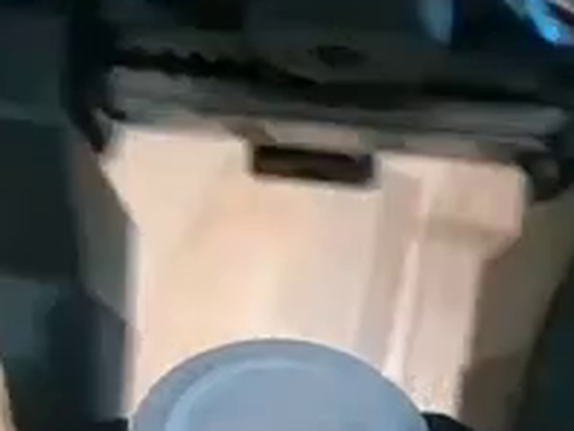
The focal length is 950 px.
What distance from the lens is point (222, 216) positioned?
1.263 feet

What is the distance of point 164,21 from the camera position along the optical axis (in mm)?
130

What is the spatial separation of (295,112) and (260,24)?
19 mm

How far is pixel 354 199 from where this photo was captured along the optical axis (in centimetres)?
41.2

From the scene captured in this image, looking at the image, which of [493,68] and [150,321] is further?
[150,321]

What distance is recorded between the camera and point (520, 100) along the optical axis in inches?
5.07

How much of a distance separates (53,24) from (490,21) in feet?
0.18

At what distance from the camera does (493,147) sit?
13.5 cm

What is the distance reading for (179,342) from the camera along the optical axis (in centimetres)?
32.4

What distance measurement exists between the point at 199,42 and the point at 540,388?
0.07 meters

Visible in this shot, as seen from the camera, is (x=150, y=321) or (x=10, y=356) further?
(x=150, y=321)

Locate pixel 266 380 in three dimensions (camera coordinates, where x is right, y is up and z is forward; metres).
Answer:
(-0.002, -0.018, 0.101)

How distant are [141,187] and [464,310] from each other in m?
0.14

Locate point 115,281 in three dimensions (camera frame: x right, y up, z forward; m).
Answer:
(-0.026, -0.010, 0.142)

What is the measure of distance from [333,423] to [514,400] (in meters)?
0.05

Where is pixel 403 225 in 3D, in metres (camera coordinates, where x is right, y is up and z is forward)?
(0.047, -0.005, 0.403)

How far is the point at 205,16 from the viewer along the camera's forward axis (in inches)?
5.07

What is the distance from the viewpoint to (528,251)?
0.14 meters

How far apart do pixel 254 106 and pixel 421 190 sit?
0.30 metres

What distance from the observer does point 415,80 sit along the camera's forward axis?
12.7 cm
